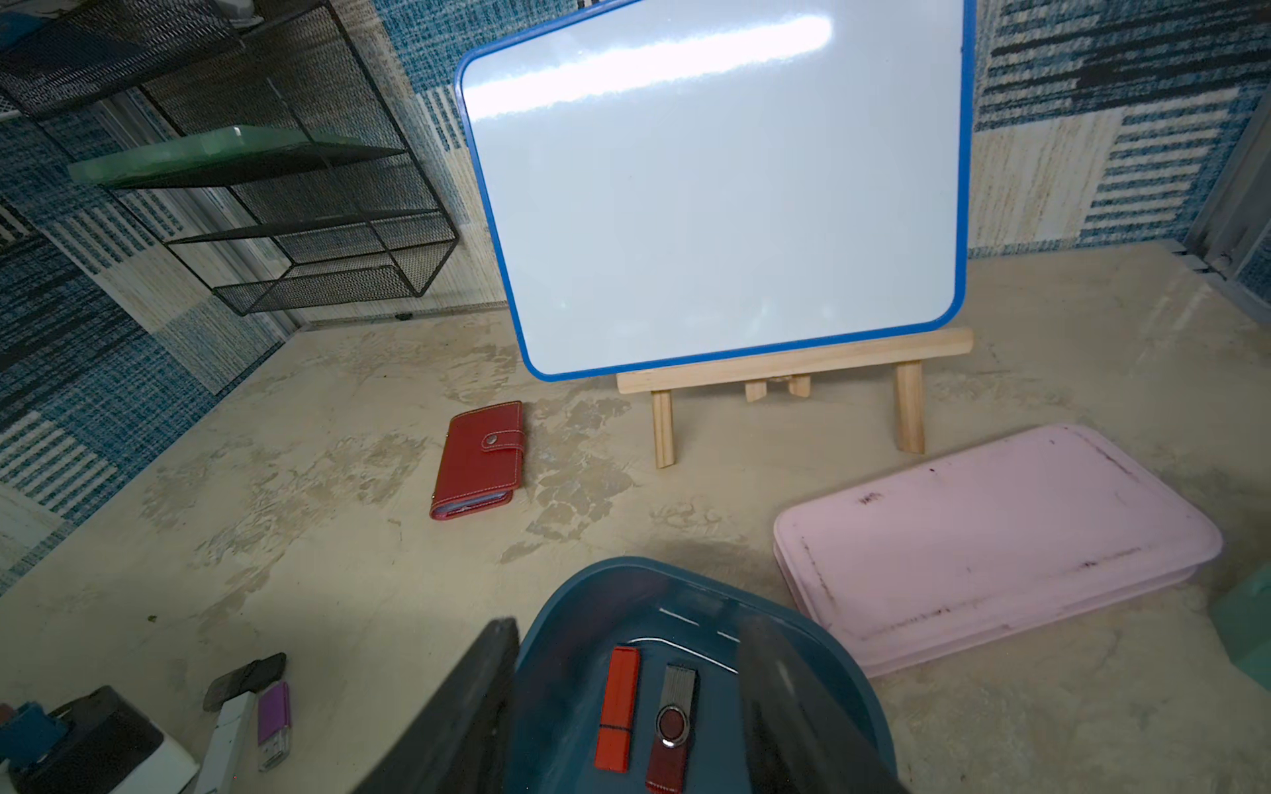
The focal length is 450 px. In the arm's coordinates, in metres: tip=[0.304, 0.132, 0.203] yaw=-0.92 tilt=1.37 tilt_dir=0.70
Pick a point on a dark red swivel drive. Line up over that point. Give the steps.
Dark red swivel drive: at (672, 728)
Spot straight below the gripper: below the picture
Gap right in the picture ≈ -0.020 m
Gap up in the picture ≈ 0.038 m
Picture right, in the arm's axes = (cos(yaw), sin(yaw)) = (cos(-0.92), sin(-0.92)) = (0.606, -0.796)
Picture up, in the arm's axes = (-sin(yaw), cos(yaw)) = (0.796, 0.606)
Move = gap right × picture right + gap up × picture up = -0.020 × (0.606, -0.796) + 0.038 × (0.796, 0.606) = (0.018, 0.039) m
Goal = tip + move = (0.304, 0.132) + (0.018, 0.039) = (0.322, 0.171) m
Distance to move = √(0.018² + 0.039²) = 0.043 m
Lined up to begin with (within 0.02 m)? 0.043 ≥ 0.02, so no
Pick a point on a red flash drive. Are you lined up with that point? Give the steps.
Red flash drive: at (617, 708)
Spot straight below the gripper: below the picture
Gap right in the picture ≈ -0.050 m
Gap up in the picture ≈ 0.050 m
Picture right, in the arm's axes = (cos(yaw), sin(yaw)) = (cos(-0.92), sin(-0.92)) = (0.606, -0.796)
Picture up, in the arm's axes = (-sin(yaw), cos(yaw)) = (0.796, 0.606)
Move = gap right × picture right + gap up × picture up = -0.050 × (0.606, -0.796) + 0.050 × (0.796, 0.606) = (0.010, 0.070) m
Goal = tip + move = (0.304, 0.132) + (0.010, 0.070) = (0.314, 0.202) m
Distance to move = √(0.010² + 0.070²) = 0.071 m
Lined up (within 0.02 m)? 0.071 ≥ 0.02, so no
